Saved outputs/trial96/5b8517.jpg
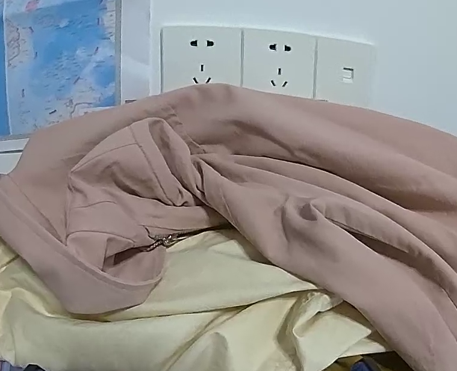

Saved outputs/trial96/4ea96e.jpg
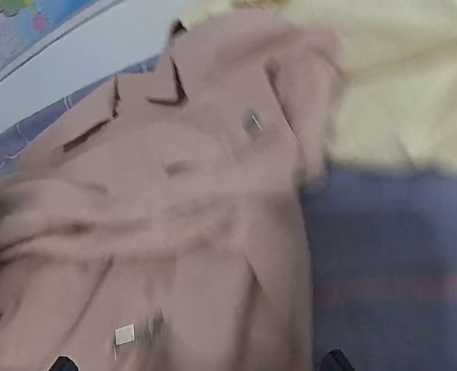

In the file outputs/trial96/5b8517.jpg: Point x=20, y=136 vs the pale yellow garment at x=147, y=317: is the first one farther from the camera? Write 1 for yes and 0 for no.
1
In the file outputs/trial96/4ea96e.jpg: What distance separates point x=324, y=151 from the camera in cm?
20.9 cm
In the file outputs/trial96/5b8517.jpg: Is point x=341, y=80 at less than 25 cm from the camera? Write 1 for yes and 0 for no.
0
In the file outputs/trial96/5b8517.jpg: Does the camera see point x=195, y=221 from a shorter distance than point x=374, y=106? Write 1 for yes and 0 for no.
1
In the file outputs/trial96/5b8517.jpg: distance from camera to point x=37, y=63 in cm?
36.1 cm
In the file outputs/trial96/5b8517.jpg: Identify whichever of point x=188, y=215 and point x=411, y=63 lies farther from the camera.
Point x=411, y=63
